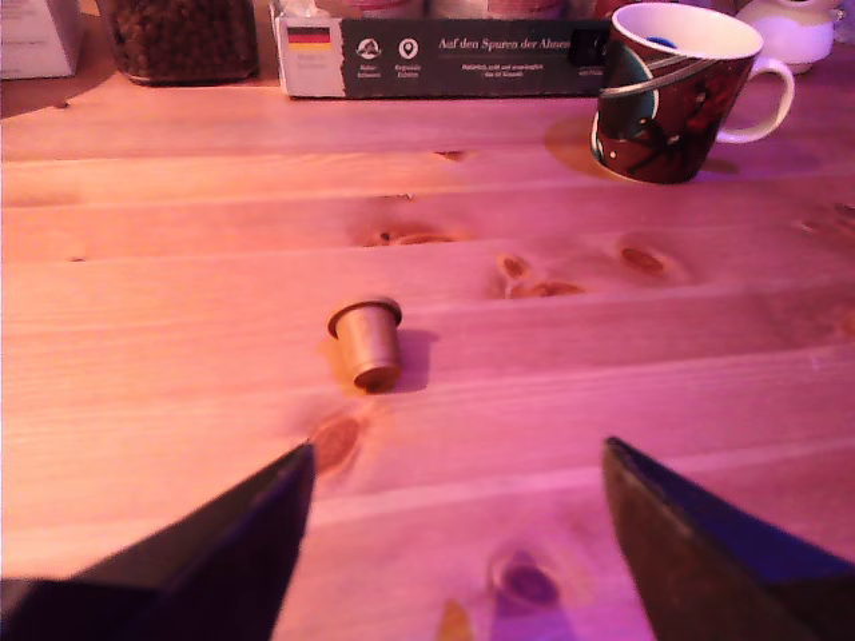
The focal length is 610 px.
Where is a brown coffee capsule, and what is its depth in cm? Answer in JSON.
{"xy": [364, 326], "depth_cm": 23.4}
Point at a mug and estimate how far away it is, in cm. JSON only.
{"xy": [681, 60], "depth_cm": 30.9}
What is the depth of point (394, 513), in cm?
20.5
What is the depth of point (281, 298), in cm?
27.6
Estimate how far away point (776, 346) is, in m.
0.274
